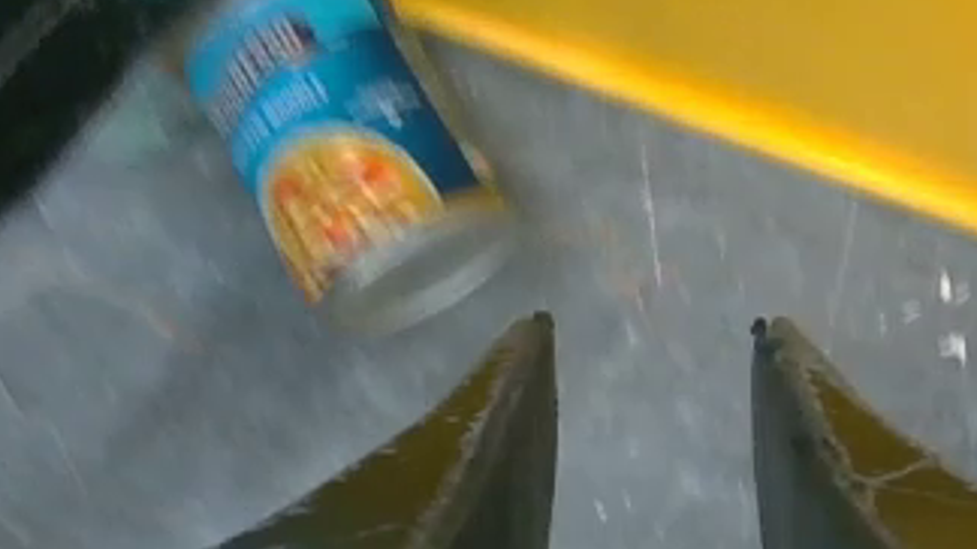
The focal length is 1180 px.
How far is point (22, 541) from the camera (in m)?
0.443
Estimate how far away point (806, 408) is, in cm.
11.1
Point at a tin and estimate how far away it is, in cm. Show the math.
Pixel: (387, 218)
Opposite edges: (254, 195), (442, 92)
Apparent size = sqrt((442 - 254)^2 + (195 - 92)^2) = 214 px
Physical size: about 7.6 cm
Distance from the camera = focal length * physical size / apparent size = 1180 * 7.6 / 214 = 41.9 cm
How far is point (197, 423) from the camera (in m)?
0.457
